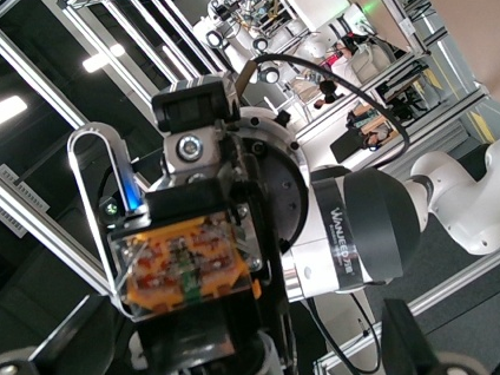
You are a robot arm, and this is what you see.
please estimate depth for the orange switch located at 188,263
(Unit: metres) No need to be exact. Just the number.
0.11

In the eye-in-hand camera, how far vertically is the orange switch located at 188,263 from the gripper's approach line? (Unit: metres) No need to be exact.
up by 0.03

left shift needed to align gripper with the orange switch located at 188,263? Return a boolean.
true

